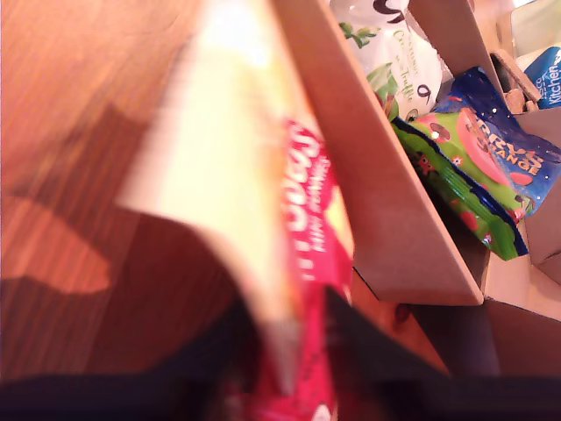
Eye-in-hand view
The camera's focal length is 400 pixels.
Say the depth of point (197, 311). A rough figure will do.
0.17 meters

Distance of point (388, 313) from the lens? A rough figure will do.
0.28 meters

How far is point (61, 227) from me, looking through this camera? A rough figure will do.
0.14 meters

